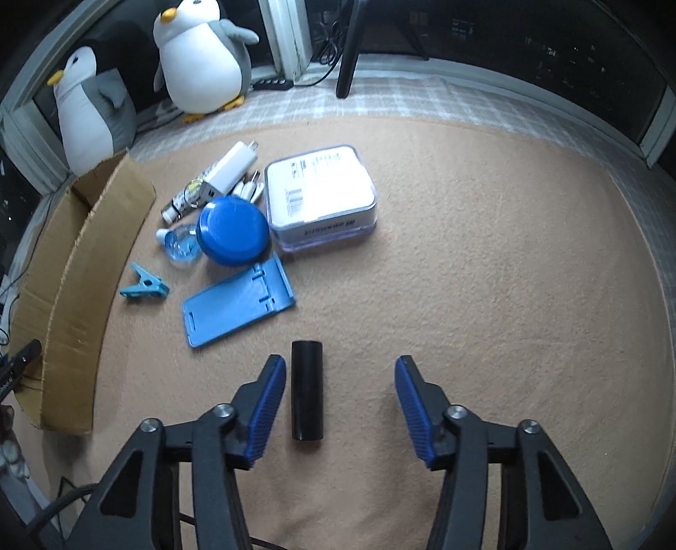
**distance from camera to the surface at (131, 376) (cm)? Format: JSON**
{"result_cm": 14.5}

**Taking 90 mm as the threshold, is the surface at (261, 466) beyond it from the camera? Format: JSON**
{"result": true}

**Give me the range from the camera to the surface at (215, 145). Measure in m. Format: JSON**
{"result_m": 0.237}

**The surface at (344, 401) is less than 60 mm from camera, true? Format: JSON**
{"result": false}

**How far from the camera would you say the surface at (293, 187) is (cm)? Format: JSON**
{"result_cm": 16.0}

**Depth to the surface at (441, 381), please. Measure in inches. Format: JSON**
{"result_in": 5.2}

